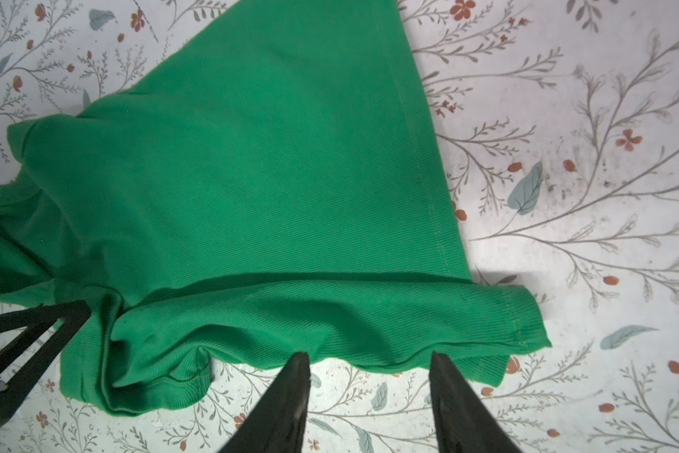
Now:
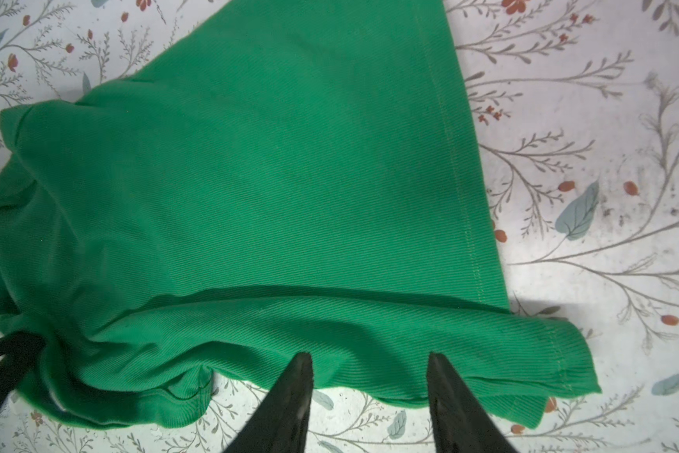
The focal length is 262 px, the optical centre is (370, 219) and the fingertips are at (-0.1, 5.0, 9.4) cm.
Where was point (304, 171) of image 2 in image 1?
[285, 167]
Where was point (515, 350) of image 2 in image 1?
[477, 315]
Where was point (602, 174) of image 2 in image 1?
[544, 155]
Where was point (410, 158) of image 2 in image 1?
[378, 151]
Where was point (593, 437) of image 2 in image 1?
[553, 393]
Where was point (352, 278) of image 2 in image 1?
[332, 261]
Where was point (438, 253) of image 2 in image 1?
[407, 234]
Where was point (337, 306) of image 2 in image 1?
[320, 287]
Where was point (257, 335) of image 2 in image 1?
[247, 317]
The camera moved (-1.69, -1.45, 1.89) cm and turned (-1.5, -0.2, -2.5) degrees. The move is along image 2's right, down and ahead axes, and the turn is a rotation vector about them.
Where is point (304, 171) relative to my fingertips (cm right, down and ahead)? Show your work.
In image 1: (285, 167)
Lens distortion: small
With the camera's turn undone = (285, 167) rotated by (1.5, 0.2, 2.5) degrees = (288, 156)
Disparity in x = 288 − 304 = -16 px
Pixels from centre = 288 − 370 = -82 px
Depth = (focal length × move right − pixels from centre × move ahead) / disparity = (262 × (-1.69) − (-82) × 1.89) / (-16) = (-442.78 − (-154.98)) / (-16) = -287.8 / (-16) = 18.0 cm
Right of the camera ≈ -4.5 cm
Down from the camera ≈ -3.1 cm
Offset = (right, down, depth) − fingertips = (-4.5, -3.1, 18.0) − (-0.1, 5.0, 9.4) = (-4.4, -8.1, 8.6) cm
Would the fingertips close on that exact spot? no
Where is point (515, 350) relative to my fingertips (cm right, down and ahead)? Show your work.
In image 1: (477, 315)
Lens distortion: small
With the camera's turn undone = (477, 315) rotated by (1.5, 0.2, 2.5) degrees = (473, 312)
Disparity in x = 473 − 515 = -42 px
Pixels from centre = 473 − 370 = 103 px
Depth = (focal length × move right − pixels from centre × move ahead) / disparity = (262 × (-1.69) − 103 × 1.89) / (-42) = (-442.78 − 194.67) / (-42) = -637.45 / (-42) = 15.2 cm
Right of the camera ≈ 8.4 cm
Down from the camera ≈ 7.1 cm
Offset = (right, down, depth) − fingertips = (8.4, 7.1, 15.2) − (-0.1, 5.0, 9.4) = (8.5, 2.1, 5.8) cm
Would the fingertips close on that exact spot? no
